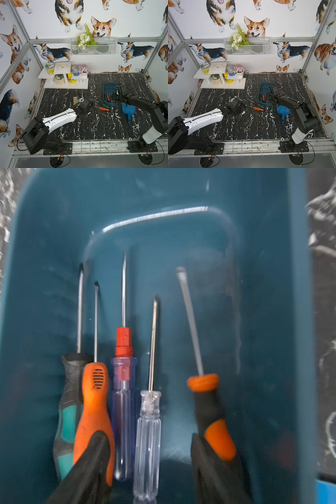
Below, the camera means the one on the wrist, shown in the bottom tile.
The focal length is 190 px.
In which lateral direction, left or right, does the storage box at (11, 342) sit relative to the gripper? left
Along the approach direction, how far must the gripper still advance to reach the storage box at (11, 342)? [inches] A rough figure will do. 2
